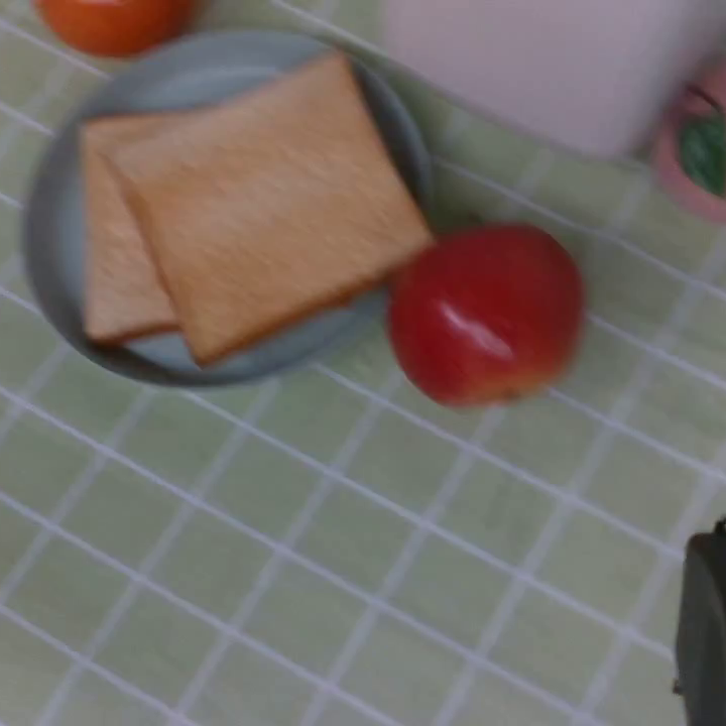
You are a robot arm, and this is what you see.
Gust hitting the orange fruit @ x=123, y=36 on its outward-facing side: would it move right or left in the photo?

right

Moving the bare plate @ x=217, y=64 away from the photo's centre by pushing: which side is the pusher on, left or right?

right

